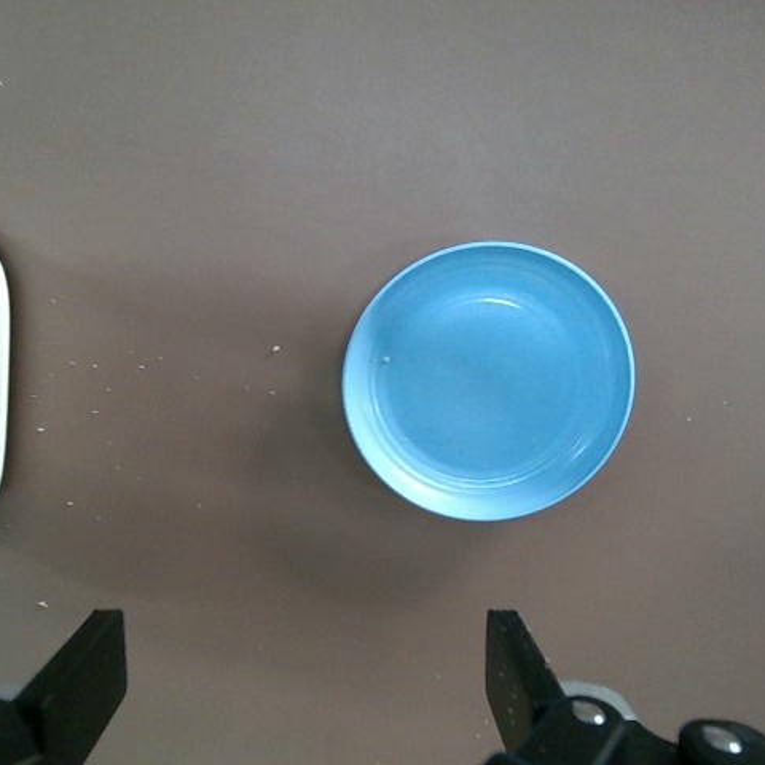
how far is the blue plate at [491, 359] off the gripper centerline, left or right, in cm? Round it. Measured sideways from the fingers, the position of the blue plate at [491, 359] is 11 cm to the right.
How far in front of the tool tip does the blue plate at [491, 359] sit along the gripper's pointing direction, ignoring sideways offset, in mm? In the pointing direction, the distance still to close between the jaws and the blue plate at [491, 359] is 279 mm.
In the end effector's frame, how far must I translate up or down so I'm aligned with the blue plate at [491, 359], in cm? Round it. The gripper's vertical error to the blue plate at [491, 359], expressed in its own frame, is 6 cm up.
